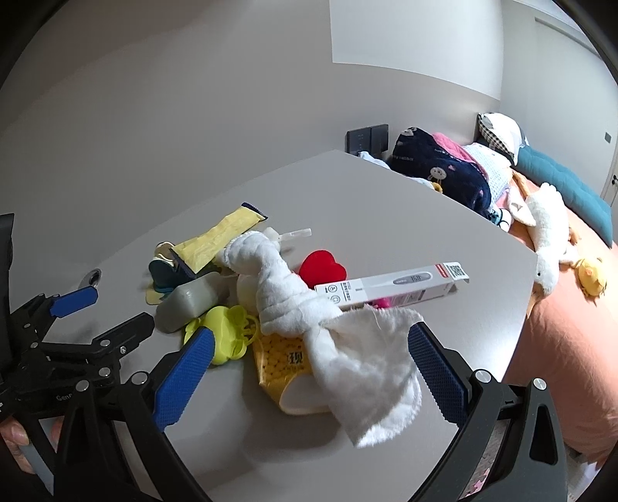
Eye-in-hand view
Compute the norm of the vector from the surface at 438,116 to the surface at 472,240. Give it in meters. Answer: I'd say 0.800 m.
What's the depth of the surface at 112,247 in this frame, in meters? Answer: Around 0.305 m.
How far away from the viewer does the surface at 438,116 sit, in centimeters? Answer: Maybe 75.3 cm.
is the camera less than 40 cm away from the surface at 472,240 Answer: yes
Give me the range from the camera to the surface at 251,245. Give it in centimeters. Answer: It's 19.2 cm away.
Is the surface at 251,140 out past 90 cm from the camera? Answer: no
